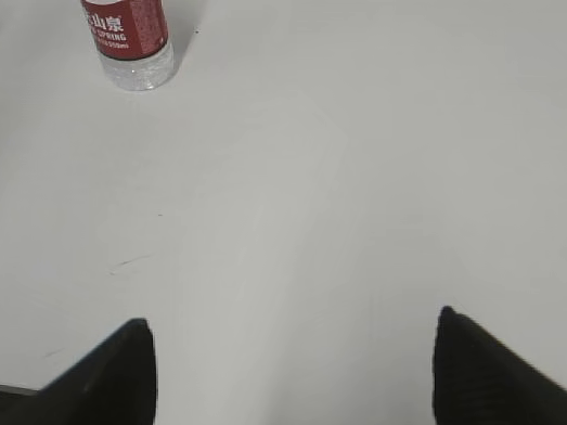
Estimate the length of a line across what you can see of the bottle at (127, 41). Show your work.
Actual span ≈ 5.8 cm
Edge pixels: (97, 49), (167, 32)
Apparent span = √((167 - 97)² + (49 - 32)²) = 72 px
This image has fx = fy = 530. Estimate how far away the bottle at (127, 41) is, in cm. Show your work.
Distance from the camera = focal length × actual span / apparent span = 530 × 5.8 / 72 = 42.7 cm
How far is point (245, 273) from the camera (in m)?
0.371
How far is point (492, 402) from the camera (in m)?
0.090
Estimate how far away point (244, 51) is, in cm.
50.1
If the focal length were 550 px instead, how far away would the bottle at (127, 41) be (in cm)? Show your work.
Distance from the camera = focal length × actual span / apparent span = 550 × 5.8 / 72 = 44.3 cm
